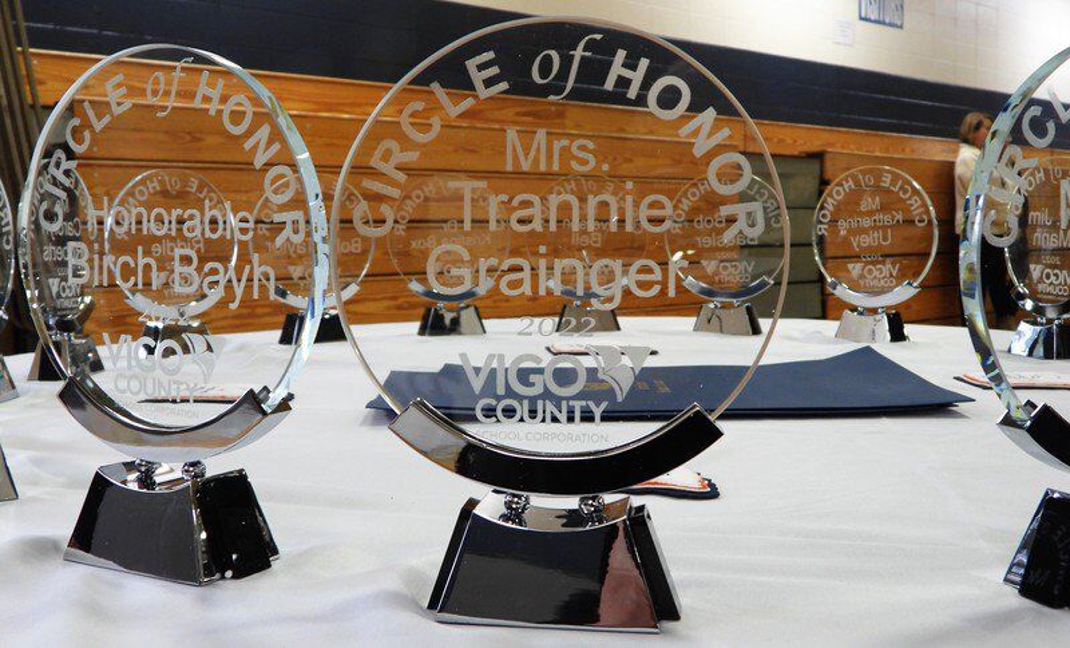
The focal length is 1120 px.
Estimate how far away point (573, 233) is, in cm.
48.3
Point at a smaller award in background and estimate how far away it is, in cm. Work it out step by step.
Location: (171, 299)
Edge pixels: (163, 46), (175, 580)
Size in pixels = sqrt((175 - 163)^2 + (580 - 46)^2) = 534 px
Real size ≈ 24.6 cm
Distance from the camera = focal length * real size / size in pixels = 1120 * 24.6 / 534 = 51.6 cm
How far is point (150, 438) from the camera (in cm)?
49.5
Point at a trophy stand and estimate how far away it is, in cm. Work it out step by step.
Location: (554, 541)
Edge pixels: (458, 522), (656, 538)
Size in pixels = sqrt((656 - 458)^2 + (538 - 522)^2) = 199 px
Real size ≈ 8.0 cm
Distance from the camera = focal length * real size / size in pixels = 1120 * 8.0 / 199 = 45.0 cm
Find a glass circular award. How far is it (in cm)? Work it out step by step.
Location: (530, 243)
Edge pixels: (551, 18), (557, 623)
Size in pixels = sqrt((557 - 551)^2 + (623 - 18)^2) = 605 px
Real size ≈ 25.9 cm
Distance from the camera = focal length * real size / size in pixels = 1120 * 25.9 / 605 = 47.9 cm
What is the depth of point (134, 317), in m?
0.538
